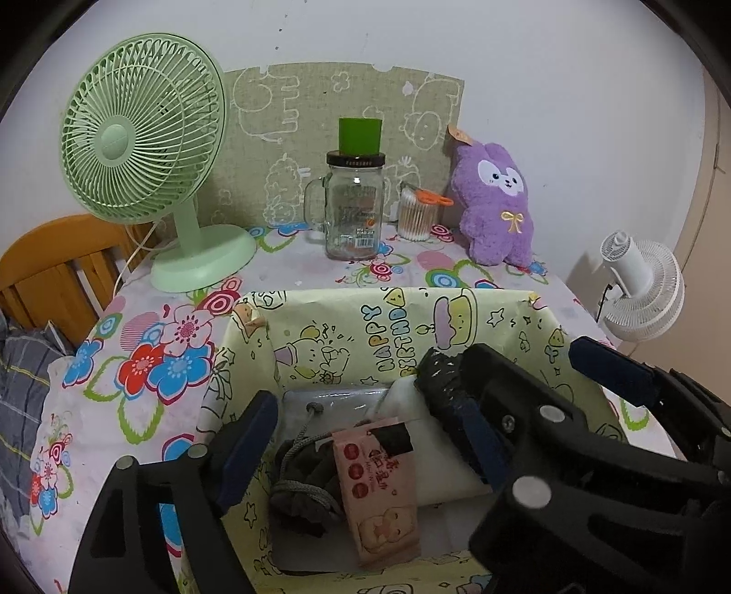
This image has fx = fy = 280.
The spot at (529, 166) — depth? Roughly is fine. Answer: The spot at (529, 166) sits about 43 centimeters away.
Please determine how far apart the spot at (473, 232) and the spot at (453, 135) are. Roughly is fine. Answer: The distance is about 17 centimeters.
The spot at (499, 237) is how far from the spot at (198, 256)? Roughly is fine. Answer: Around 43 centimeters.
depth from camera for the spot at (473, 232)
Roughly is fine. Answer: Estimated at 39 centimeters.
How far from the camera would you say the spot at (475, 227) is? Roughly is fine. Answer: Close to 38 centimeters.
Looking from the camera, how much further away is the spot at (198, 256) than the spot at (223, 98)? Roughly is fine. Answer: That's about 16 centimeters.
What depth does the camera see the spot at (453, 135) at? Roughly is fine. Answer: That's 37 centimeters.
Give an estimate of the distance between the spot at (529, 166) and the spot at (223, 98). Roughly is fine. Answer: Best guess: 53 centimeters.
